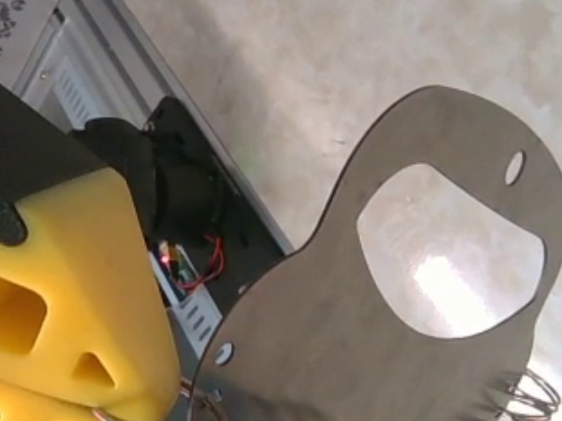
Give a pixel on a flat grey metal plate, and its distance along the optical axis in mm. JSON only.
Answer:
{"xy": [391, 329], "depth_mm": 153}

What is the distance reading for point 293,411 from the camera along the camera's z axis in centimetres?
13.7

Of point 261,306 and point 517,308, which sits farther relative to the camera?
point 517,308

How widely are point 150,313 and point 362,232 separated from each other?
386 mm

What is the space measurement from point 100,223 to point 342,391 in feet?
0.22

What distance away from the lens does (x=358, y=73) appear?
49.6 centimetres

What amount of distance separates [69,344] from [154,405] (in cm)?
1.7

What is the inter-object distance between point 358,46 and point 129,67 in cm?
25.0

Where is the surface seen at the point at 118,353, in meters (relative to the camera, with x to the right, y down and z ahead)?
(-0.022, 0.020, 0.095)

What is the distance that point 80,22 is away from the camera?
711mm

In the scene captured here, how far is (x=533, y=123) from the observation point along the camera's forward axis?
42.1 centimetres

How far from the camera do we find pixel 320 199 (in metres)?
0.51

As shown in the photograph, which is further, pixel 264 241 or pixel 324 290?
pixel 264 241

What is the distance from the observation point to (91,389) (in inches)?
3.76

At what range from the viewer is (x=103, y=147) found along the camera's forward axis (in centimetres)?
45.3

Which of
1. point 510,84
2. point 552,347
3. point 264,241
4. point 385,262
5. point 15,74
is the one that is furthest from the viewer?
point 15,74

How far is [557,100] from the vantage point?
1.357 feet

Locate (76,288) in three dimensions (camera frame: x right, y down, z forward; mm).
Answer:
(-27, 10, 90)
